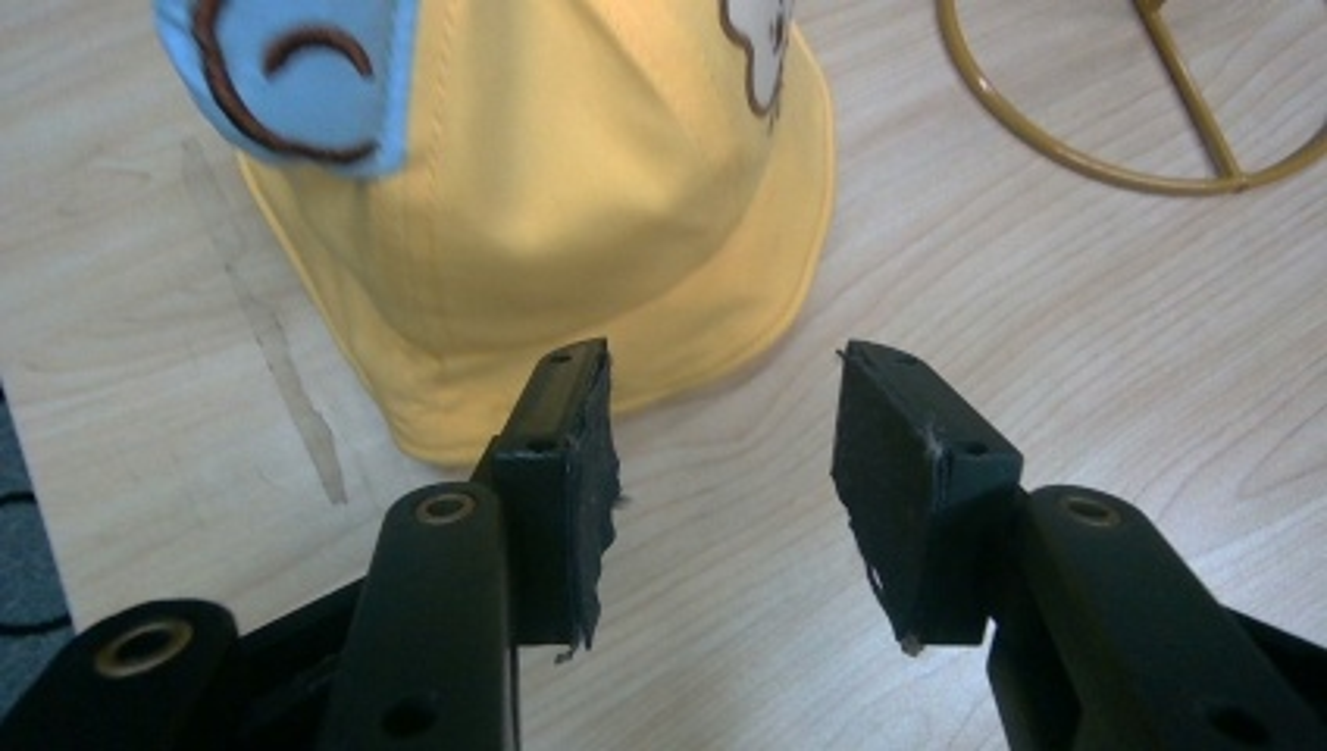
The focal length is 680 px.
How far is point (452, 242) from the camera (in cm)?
14.0
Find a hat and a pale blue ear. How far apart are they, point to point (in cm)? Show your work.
Hat: pixel (536, 167), depth: about 14.3 cm
Pale blue ear: pixel (292, 67), depth: about 10.8 cm
Gap in the image plane: about 3.3 cm
Depth gap = 14.3 - 10.8 = 3.5 cm
Straight-line distance = sqrt(gap in the image plane^2 + depth gap^2) = sqrt(3.3^2 + 3.5^2) = 4.8 cm
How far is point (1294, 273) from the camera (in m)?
0.231
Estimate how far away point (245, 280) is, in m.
0.230
